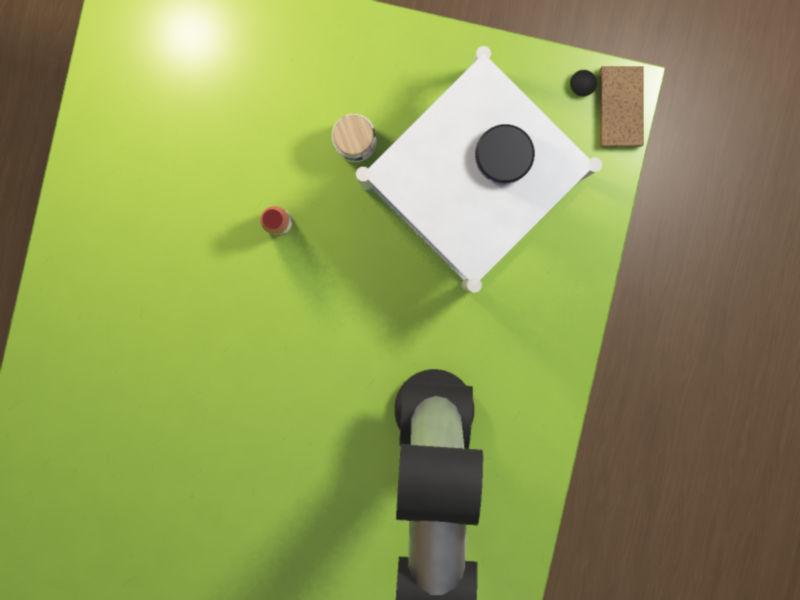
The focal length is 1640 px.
* **lens-to-jar at [354, 138] distance (metres):** 2.49
* **line length the box at [621, 106] to the ball at [583, 83] (metres):** 0.07
* **sensor-to-point [786, 196] distance (metres):** 3.36
* **d(the jar at [354, 138], the bottle at [276, 220]) (metres):** 0.17
* **Distance (point [629, 47], point [469, 481]) (metres):** 1.56
* **point [349, 150] observed depth (metres):** 2.49
* **line length point [349, 150] to point [786, 196] (metres):** 1.23
